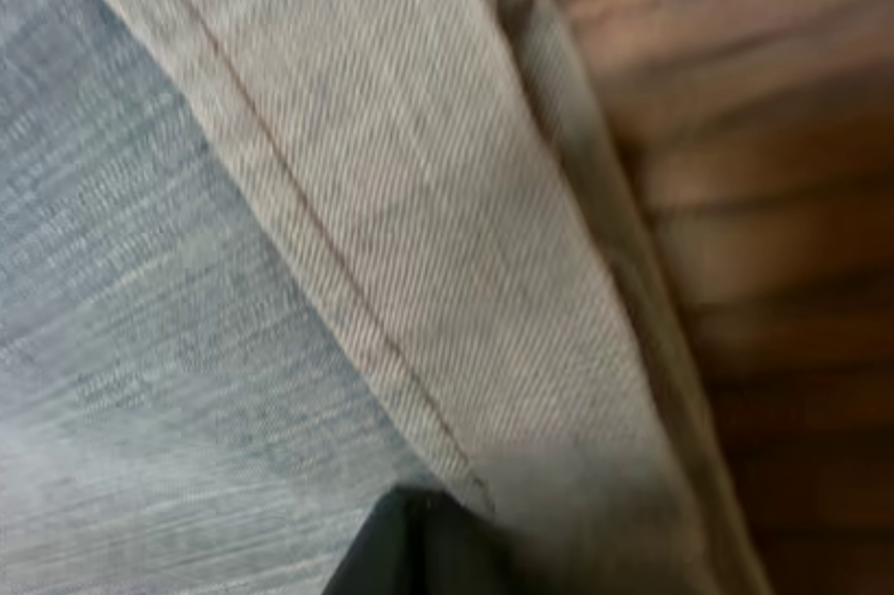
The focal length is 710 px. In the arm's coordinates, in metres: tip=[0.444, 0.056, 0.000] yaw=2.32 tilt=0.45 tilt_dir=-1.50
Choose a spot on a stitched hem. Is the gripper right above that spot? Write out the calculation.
Stitched hem: pixel (365, 304)
Where the gripper would land: (422, 527)
Gap right in the image ≈ -0.007 m
Gap up in the image ≈ 0.030 m
Image right, in the arm's axes = (cos(yaw), sin(yaw)) = (cos(2.32), sin(2.32)) = (-0.681, 0.732)
Image up, in the arm's axes = (-sin(yaw), cos(yaw)) = (-0.732, -0.681)
Move = gap right × image right + gap up × image up = -0.007 × (-0.681, 0.732) + 0.030 × (-0.732, -0.681) = (-0.017, -0.026) m
Target = tip + move = (0.444, 0.056) + (-0.017, -0.026) = (0.427, 0.030) m
Distance to move = √((-0.017)² + (-0.026)²) = 0.031 m
Lined up (within 0.02 m)? 0.031 ≥ 0.02, so no
